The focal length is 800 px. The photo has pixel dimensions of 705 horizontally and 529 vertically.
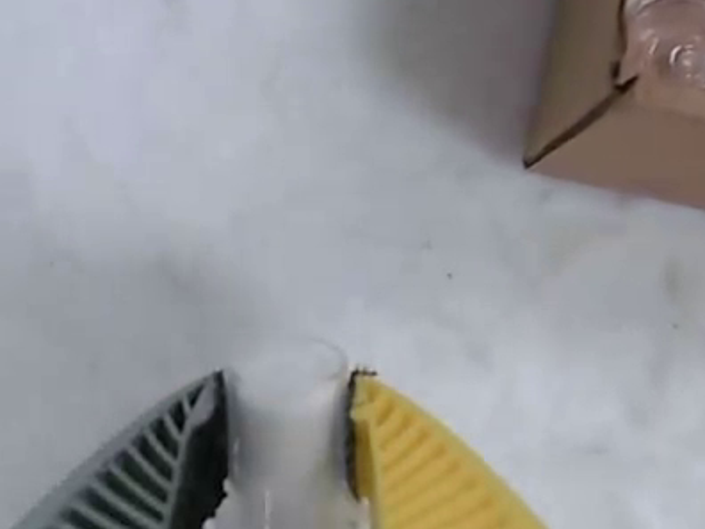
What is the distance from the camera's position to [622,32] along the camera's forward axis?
11.5cm

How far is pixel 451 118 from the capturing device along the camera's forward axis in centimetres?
17.1

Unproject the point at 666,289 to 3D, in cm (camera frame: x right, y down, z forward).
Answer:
(6.3, 0.5, 16.6)

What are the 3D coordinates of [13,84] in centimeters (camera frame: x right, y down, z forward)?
(-7.3, -3.9, 17.2)

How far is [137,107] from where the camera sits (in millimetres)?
171

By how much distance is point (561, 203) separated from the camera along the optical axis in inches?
6.62

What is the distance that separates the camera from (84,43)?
0.174 metres

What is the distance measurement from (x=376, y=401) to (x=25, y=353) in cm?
8.2

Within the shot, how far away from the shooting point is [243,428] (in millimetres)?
127

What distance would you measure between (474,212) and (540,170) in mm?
15

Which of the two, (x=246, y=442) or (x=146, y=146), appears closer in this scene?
(x=246, y=442)

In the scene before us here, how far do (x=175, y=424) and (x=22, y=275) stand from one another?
0.226 feet

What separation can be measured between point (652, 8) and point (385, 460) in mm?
109

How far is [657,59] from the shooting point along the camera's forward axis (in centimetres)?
16.2

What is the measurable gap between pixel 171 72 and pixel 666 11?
10.2 cm

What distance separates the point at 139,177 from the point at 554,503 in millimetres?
108

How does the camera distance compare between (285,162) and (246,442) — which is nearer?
(246,442)

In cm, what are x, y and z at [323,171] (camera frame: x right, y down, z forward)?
(-0.6, -2.0, 16.9)

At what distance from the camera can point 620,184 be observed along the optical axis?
0.160 m

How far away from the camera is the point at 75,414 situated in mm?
163
